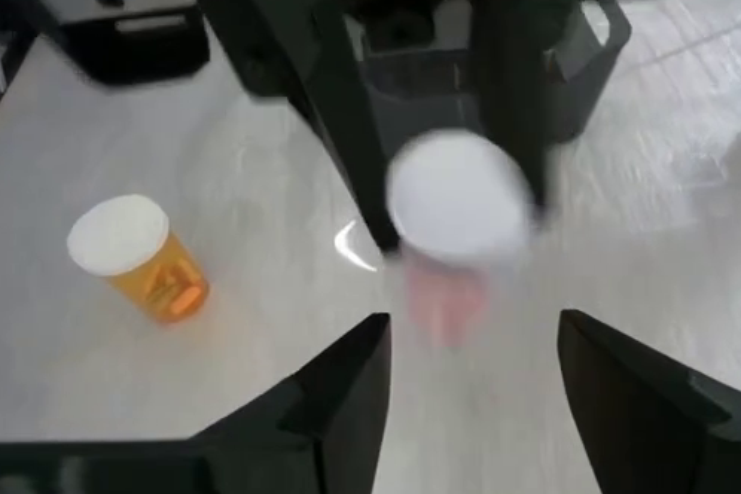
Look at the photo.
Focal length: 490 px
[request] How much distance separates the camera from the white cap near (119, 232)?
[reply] It's roughly 23.7 cm from the lens.
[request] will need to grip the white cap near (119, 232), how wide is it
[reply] Somewhere near 4.4 cm.
